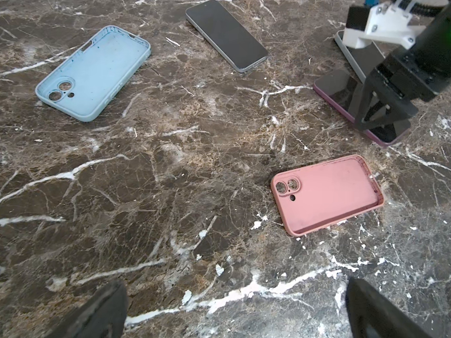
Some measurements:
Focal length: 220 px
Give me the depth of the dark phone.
The estimated depth of the dark phone from the camera is 14.5 inches.

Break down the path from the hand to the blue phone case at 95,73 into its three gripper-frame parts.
The arm brings its fingertips to the blue phone case at 95,73 by translating the gripper 7.4 inches to the left, 2.4 inches up and 10.3 inches forward.

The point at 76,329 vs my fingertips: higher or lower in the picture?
The point at 76,329 is lower in the picture.

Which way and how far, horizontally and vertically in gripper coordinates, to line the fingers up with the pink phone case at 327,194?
Aligning the claw with the pink phone case at 327,194 in the gripper's own frame takes 4.8 inches to the right and 2.9 inches down.

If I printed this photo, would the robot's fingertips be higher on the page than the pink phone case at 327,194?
No.

